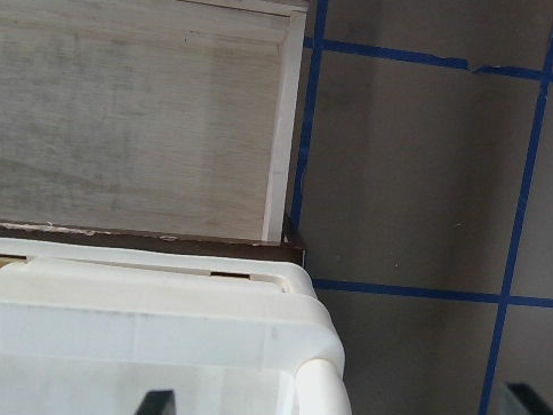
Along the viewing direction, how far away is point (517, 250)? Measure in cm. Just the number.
55.9
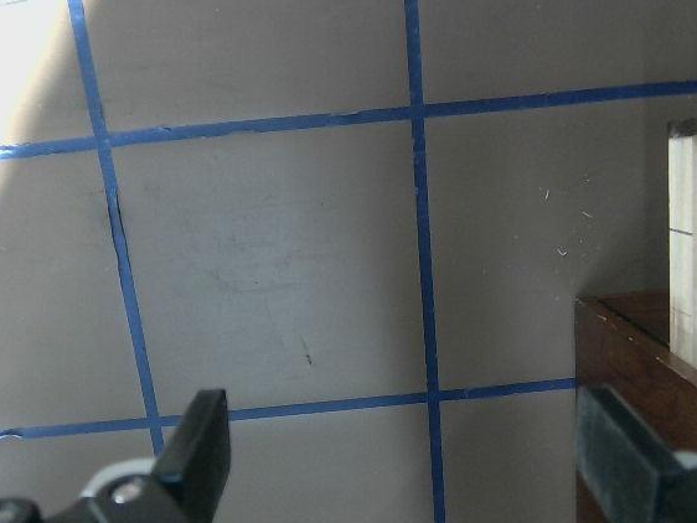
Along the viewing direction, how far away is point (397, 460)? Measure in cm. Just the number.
51.1
